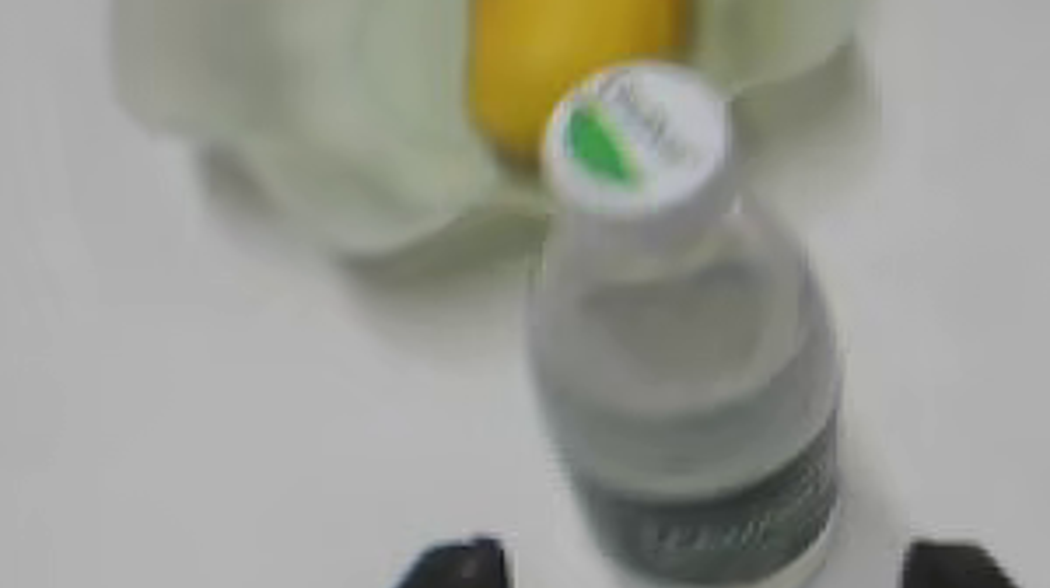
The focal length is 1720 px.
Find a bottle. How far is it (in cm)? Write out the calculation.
Location: (677, 337)
Opposite edges: (545, 405), (816, 283)
Size in the image = √((816 - 545)² + (405 - 283)²) = 297 px
True size ≈ 5.7 cm
Depth = focal length × true size / size in the image = 1720 × 5.7 / 297 = 33.0 cm
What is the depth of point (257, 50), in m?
0.496
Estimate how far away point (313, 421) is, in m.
0.447
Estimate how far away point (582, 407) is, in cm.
32.3
